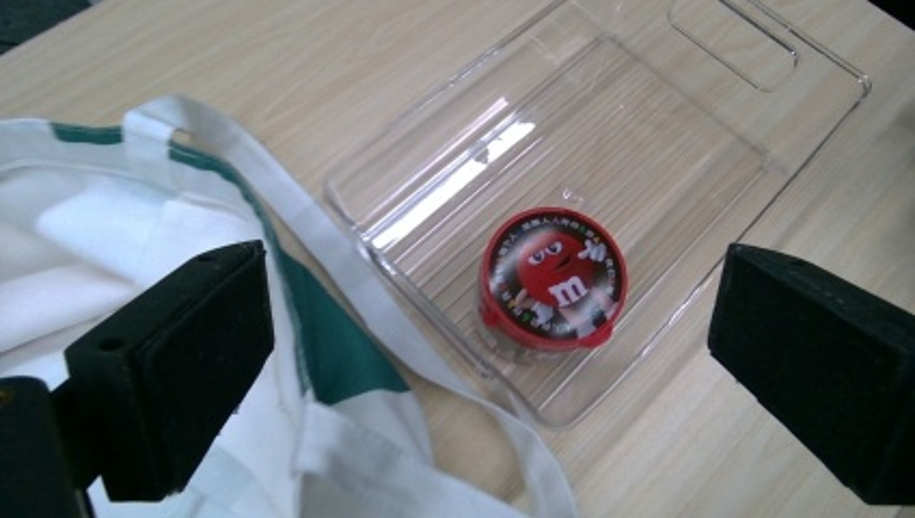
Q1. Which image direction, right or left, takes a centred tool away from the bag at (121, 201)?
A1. Right

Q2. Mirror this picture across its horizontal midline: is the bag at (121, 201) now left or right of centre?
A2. Left

